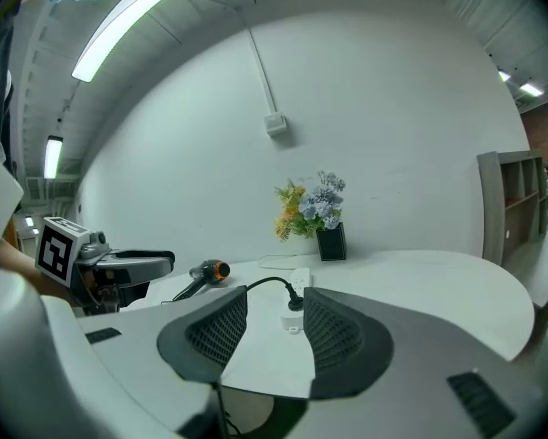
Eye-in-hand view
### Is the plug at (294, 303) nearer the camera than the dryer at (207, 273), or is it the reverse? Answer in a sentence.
Measured from the camera, the closer of the plug at (294, 303) and the dryer at (207, 273) is the plug.

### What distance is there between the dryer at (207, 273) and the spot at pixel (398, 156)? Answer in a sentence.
As the crow flies, the dryer at (207, 273) to the spot at pixel (398, 156) is 0.920 m.

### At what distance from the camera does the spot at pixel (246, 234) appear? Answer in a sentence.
As far as I can tell, the spot at pixel (246, 234) is 0.731 m from the camera.

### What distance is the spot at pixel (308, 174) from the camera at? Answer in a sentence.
Measured from the camera, the spot at pixel (308, 174) is 0.629 m away.

